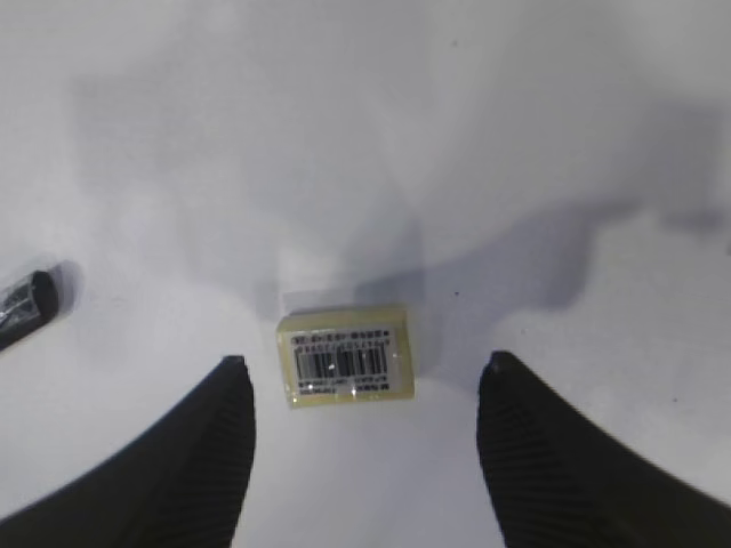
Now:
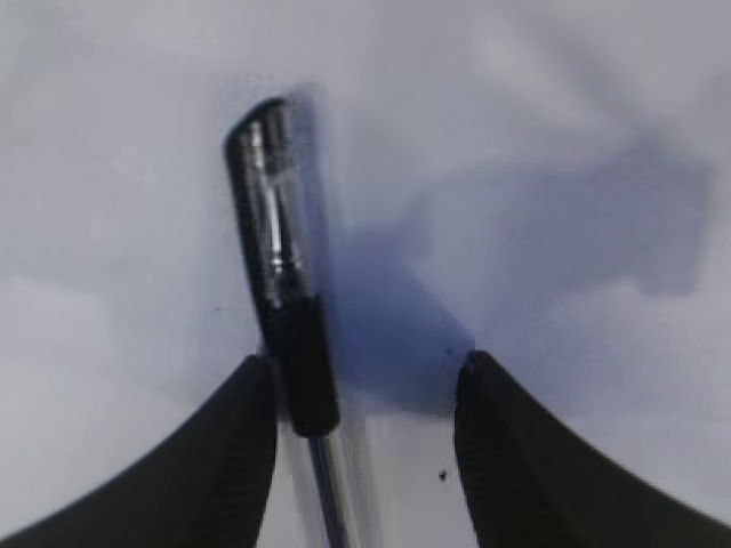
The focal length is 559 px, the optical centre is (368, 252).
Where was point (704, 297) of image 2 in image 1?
out of view
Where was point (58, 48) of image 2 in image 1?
[330, 472]
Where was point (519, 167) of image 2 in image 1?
out of view
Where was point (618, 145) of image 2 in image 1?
out of view
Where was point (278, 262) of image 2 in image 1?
out of view
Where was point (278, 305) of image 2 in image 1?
out of view
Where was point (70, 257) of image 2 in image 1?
out of view
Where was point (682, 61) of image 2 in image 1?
out of view
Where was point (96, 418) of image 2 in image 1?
out of view
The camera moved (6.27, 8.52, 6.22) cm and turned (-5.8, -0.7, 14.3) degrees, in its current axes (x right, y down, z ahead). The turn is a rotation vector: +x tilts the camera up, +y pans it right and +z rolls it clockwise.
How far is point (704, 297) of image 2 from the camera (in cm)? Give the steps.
In image 1: out of view, so can't triangulate
Depth ≈ 11.8 cm
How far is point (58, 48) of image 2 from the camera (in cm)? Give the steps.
In image 1: (330, 472)
Lens distortion: small
With the camera's turn undone = (330, 472) rotated by (5.8, 0.7, -14.3) degrees = (385, 411)
Shift in y = 411 - 48 = 363 px
Pixels from centre = 411 - 252 = 159 px
Depth = (focal length × move down - pixels from centre × move ahead) / shift = (559 × 8.52 - 159 × 6.22) / 363 = (4762.68 - 988.98) / 363 = 3773.7 / 363 = 10.4 cm
